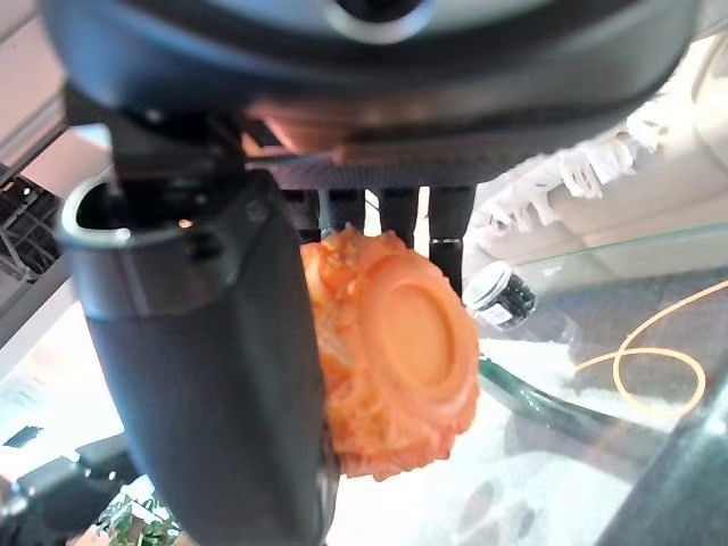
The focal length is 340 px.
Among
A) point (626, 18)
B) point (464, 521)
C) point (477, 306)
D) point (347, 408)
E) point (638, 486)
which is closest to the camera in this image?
point (626, 18)

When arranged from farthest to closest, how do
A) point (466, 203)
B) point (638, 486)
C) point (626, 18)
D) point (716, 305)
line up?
1. point (716, 305)
2. point (638, 486)
3. point (466, 203)
4. point (626, 18)

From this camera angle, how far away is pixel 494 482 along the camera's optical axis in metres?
0.316

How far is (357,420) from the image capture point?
8.4 centimetres

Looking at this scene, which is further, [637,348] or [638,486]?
[637,348]

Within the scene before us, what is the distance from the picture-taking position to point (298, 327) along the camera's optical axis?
0.203ft

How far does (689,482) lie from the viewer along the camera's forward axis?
187 mm

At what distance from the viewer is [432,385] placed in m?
0.096

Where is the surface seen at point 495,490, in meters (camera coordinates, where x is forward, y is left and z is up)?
(0.309, -0.118, -0.186)

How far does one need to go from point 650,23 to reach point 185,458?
0.297ft

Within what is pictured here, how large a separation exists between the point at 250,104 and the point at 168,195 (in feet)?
0.058

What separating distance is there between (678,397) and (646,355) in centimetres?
4.7

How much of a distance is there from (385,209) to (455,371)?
0.063m

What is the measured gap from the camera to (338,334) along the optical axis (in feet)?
0.287

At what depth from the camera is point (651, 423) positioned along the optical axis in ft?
0.750

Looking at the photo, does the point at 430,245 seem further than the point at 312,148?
Yes

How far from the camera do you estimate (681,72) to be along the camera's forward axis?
1.400 feet

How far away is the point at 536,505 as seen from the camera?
264 millimetres

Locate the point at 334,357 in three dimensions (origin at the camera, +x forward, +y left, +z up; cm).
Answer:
(8.5, 0.7, -1.8)

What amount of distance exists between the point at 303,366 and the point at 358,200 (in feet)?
0.242

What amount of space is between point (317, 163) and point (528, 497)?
316 millimetres

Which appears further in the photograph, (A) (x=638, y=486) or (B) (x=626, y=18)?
(A) (x=638, y=486)

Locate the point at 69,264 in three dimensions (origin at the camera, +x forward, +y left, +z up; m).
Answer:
(0.045, 0.039, 0.003)
